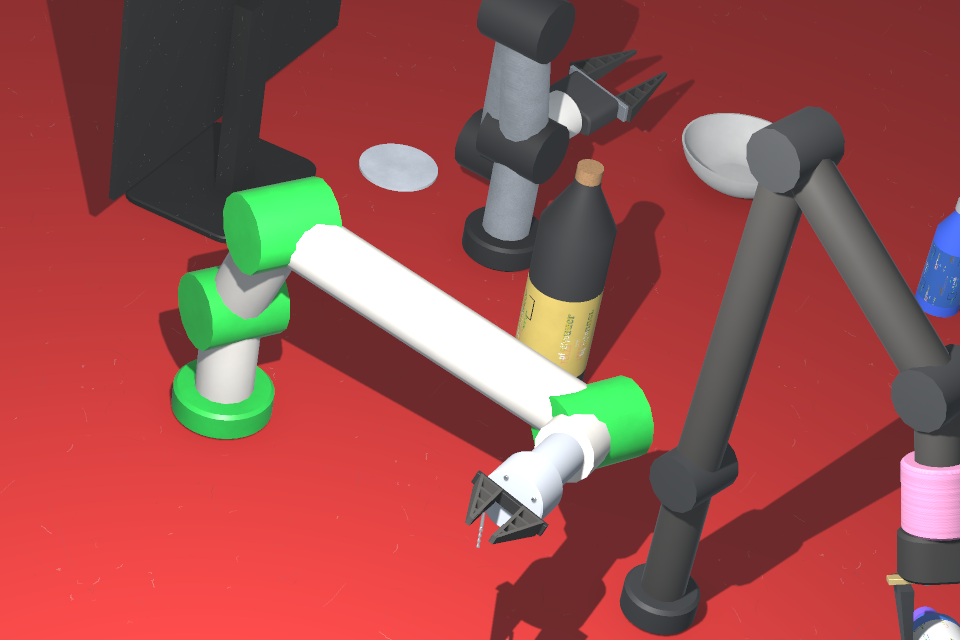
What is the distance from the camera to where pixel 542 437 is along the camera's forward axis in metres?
2.534

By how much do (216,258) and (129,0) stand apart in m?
0.414

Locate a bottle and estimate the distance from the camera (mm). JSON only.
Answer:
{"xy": [569, 272], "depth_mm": 2815}

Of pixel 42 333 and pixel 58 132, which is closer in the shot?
pixel 42 333

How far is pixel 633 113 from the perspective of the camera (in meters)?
3.218

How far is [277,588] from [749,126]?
112.1 centimetres

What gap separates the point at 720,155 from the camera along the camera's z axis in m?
3.409

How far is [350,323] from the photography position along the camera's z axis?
3002mm

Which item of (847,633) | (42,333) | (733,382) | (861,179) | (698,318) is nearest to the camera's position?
(733,382)

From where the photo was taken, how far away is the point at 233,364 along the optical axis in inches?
108.74

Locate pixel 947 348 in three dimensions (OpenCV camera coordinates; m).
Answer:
(0.438, 0.027, 2.353)

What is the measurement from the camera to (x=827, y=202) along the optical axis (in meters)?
2.301

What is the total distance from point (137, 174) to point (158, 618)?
617mm

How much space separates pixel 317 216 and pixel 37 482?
434 mm

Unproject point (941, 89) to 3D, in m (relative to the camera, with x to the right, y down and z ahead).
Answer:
(0.671, -0.335, 3.655)

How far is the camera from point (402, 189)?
323.6cm

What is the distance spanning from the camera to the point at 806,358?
10.125 feet

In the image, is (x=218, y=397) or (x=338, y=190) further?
(x=338, y=190)
